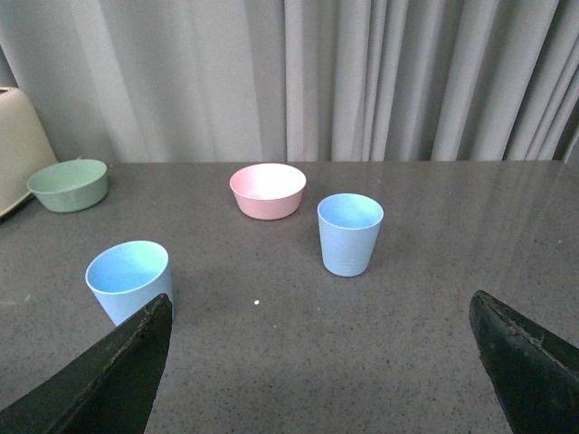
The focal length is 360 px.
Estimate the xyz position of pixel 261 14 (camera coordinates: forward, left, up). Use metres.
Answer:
(0.578, 0.045, 0.335)

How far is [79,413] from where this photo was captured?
0.06 m

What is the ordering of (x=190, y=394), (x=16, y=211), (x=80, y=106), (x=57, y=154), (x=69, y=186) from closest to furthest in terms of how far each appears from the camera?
(x=190, y=394), (x=16, y=211), (x=69, y=186), (x=80, y=106), (x=57, y=154)

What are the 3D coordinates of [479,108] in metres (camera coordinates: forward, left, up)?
(0.692, -0.367, 0.219)

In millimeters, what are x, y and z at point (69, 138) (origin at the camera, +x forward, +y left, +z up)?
(727, 449, 168)

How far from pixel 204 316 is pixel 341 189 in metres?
0.34

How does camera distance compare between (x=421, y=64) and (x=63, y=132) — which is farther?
(x=63, y=132)

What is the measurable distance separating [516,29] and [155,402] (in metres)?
0.74

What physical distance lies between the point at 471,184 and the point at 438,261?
251mm

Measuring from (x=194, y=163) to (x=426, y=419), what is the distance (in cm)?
59.7

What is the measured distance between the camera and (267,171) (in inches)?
24.43

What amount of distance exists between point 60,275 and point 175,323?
0.18 metres

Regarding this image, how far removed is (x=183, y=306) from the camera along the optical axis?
1.336ft

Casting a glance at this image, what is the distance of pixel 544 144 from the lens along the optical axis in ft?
2.32

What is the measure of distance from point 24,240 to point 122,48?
0.35 metres

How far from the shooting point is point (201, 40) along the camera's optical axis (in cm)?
60.8

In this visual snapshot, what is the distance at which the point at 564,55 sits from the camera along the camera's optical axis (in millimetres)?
591

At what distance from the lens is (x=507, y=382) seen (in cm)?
8.4

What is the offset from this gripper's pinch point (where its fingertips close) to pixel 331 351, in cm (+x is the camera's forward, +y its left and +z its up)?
(25.6, -3.4, -10.7)

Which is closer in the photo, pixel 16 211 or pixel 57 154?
pixel 16 211

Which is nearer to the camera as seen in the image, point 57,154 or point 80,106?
point 80,106

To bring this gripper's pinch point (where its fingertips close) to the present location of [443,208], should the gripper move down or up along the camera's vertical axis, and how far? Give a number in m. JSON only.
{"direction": "up", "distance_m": 0.043}

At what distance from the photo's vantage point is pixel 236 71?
63.3cm

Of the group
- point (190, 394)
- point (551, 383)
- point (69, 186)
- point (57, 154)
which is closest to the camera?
point (551, 383)

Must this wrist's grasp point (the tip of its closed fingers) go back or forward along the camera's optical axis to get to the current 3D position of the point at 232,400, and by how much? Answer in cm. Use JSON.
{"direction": "forward", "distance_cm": 21.5}

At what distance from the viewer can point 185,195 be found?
617 millimetres

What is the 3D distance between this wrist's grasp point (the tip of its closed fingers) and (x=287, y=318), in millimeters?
303
